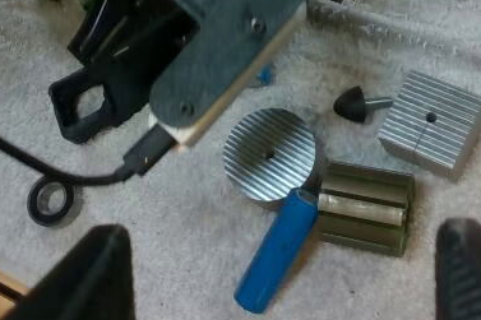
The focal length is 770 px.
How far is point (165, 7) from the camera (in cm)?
32.6
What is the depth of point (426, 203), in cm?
38.7
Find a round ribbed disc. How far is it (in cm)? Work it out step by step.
Pixel: (269, 157)
Endpoints: (238, 187), (302, 123)
Size in the image = √((302 − 238)² + (187 − 123)²) = 91 px
Physical size ≈ 4.5 cm
Distance = focal length × physical size / size in the image = 770 × 4.5 / 91 = 38.1 cm
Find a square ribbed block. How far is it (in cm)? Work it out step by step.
Pixel: (430, 129)
Endpoints: (392, 106), (474, 141)
Size in the image = √((474 − 392)² + (141 − 106)²) = 89 px
Physical size ≈ 4.1 cm
Distance = focal length × physical size / size in the image = 770 × 4.1 / 89 = 35.5 cm
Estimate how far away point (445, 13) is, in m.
0.42
